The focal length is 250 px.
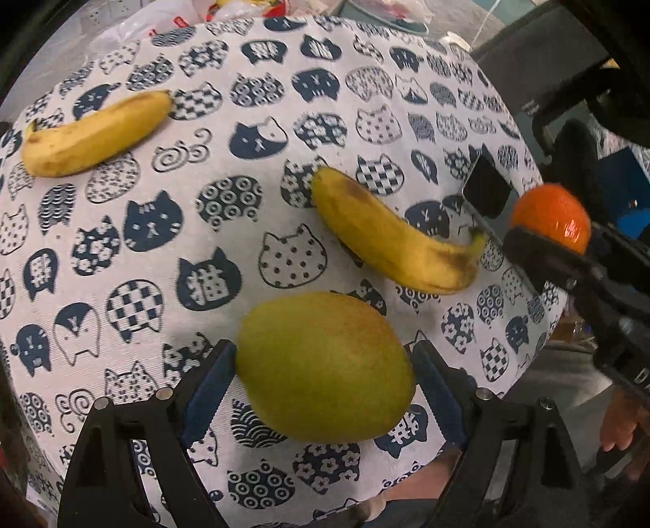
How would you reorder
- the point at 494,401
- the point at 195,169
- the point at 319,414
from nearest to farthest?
the point at 494,401 → the point at 319,414 → the point at 195,169

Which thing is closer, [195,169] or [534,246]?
[534,246]

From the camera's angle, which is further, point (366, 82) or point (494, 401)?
point (366, 82)

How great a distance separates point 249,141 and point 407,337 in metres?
0.170

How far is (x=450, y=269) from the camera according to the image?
145 mm

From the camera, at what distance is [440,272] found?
0.143m

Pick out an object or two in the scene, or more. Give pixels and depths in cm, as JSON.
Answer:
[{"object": "cat-print tablecloth", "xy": [162, 252], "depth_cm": 12.3}, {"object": "green pear", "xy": [325, 368], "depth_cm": 8.6}]

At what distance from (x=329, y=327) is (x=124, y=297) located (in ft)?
0.394

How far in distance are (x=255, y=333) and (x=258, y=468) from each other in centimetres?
9.3

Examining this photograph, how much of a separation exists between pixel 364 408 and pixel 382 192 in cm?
14.6

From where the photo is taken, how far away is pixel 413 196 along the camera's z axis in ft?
0.589

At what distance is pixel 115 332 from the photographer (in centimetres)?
10.6

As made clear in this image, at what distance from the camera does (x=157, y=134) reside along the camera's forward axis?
123 mm

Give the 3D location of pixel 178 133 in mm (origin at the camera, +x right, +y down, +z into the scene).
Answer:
(-99, -95, 129)

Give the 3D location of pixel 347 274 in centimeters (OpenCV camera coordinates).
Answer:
(1.5, 0.0, 15.8)

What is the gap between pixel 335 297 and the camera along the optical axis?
4.35 inches

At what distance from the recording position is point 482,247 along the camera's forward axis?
179 mm

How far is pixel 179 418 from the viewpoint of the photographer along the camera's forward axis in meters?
0.060
